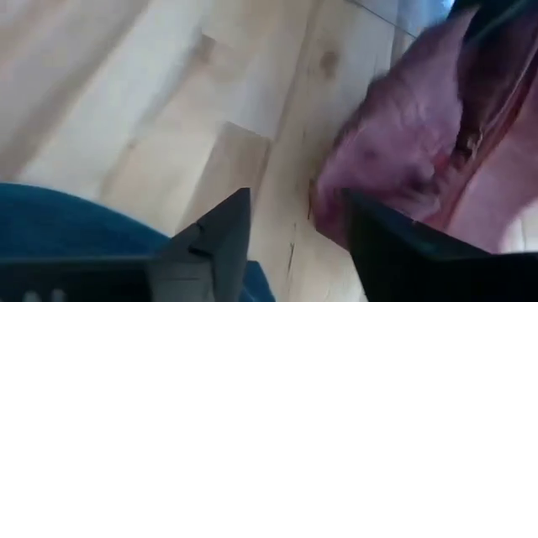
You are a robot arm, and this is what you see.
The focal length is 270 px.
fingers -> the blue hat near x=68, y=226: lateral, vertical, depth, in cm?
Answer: left by 11.4 cm, down by 2.8 cm, forward by 1.8 cm
